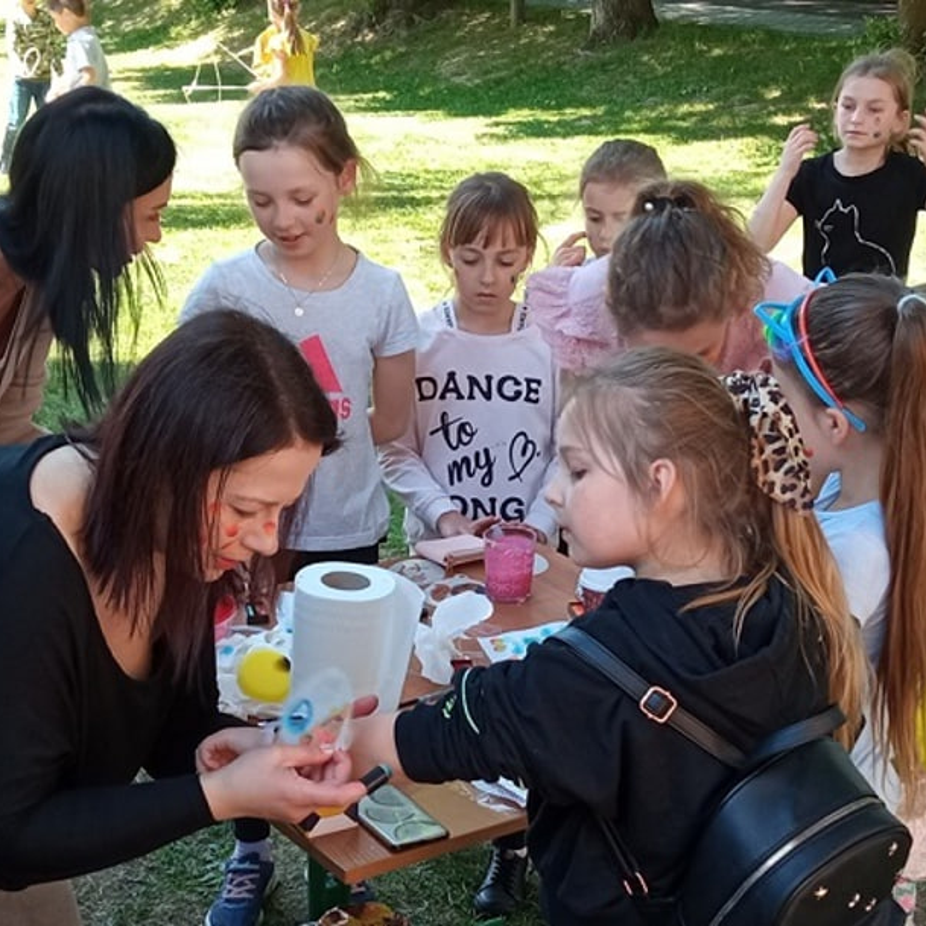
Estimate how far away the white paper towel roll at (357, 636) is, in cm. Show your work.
Edge pixels: (380, 567), (381, 710)
Physical span: about 19.2 cm
Span in pixels = sqrt((381 - 380)^2 + (710 - 567)^2) = 143 px
Focal length: about 1330 px
Distance = focal length * physical span / span in pixels = 1330 * 19.2 / 143 = 178.6 cm
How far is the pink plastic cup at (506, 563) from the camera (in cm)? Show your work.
Edge pixels: (511, 523), (508, 604)
Physical span: about 14.8 cm
Span in pixels = sqrt((511 - 508)^2 + (604 - 523)^2) = 81 px
Distance = focal length * physical span / span in pixels = 1330 * 14.8 / 81 = 243.0 cm
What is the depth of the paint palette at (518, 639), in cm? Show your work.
Edge pixels: (478, 644), (568, 624)
Physical span: about 15.6 cm
Span in pixels = sqrt((568 - 478)^2 + (644 - 624)^2) = 92 px
Distance = focal length * physical span / span in pixels = 1330 * 15.6 / 92 = 225.5 cm
